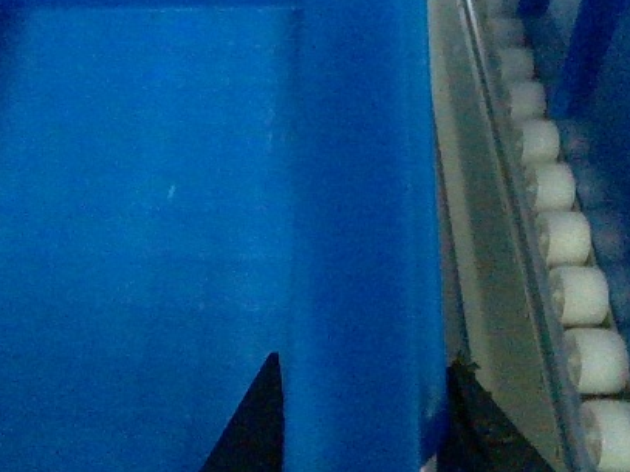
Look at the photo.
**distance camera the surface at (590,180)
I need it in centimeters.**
That's 31.9 centimetres.

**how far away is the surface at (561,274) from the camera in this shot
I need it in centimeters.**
Close to 33.2 centimetres.

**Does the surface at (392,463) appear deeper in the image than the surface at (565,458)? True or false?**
False.

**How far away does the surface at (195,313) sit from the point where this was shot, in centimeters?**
23.7 centimetres.

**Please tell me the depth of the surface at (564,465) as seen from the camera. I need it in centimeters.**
The surface at (564,465) sits about 26.3 centimetres away.

